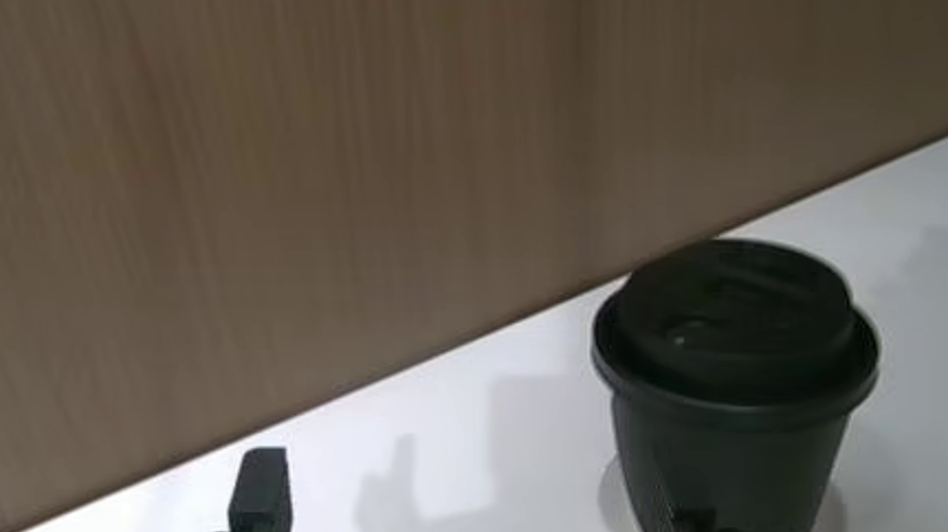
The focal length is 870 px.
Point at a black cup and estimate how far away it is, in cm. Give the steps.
Pixel: (733, 346)
Opposite edges: (615, 424), (879, 356)
Size in the image = sqrt((879 - 615)^2 + (424 - 356)^2) = 273 px
True size ≈ 8.3 cm
Distance = focal length * true size / size in the image = 870 * 8.3 / 273 = 26.5 cm
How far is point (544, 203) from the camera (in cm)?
45.4
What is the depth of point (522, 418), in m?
0.395
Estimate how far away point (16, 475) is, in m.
0.362
